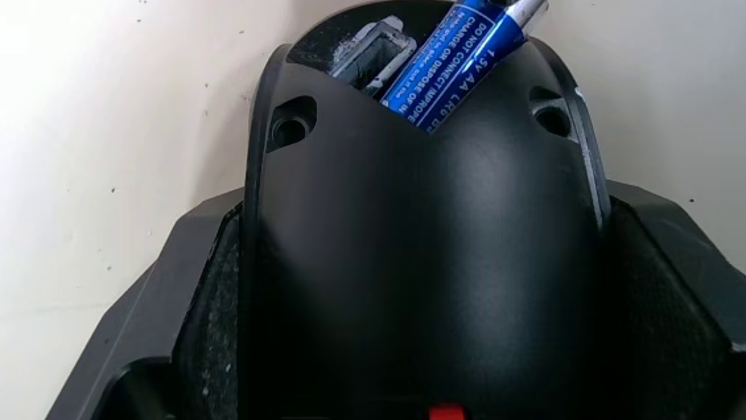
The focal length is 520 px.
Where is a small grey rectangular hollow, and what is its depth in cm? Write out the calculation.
Pixel: (384, 49)
Opposite edges: (353, 85), (399, 30)
Size in pixels = sqrt((399 - 353)^2 + (85 - 30)^2) = 72 px
Physical size: about 1.2 cm
Depth = focal length * physical size / size in pixels = 520 * 1.2 / 72 = 8.7 cm
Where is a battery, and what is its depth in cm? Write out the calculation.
Pixel: (478, 31)
Opposite edges: (437, 28), (490, 69)
Size in pixels = sqrt((490 - 437)^2 + (69 - 28)^2) = 67 px
Physical size: about 1.1 cm
Depth = focal length * physical size / size in pixels = 520 * 1.1 / 67 = 8.5 cm
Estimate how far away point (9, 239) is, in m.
0.107
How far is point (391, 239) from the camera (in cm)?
7.5
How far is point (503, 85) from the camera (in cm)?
8.4
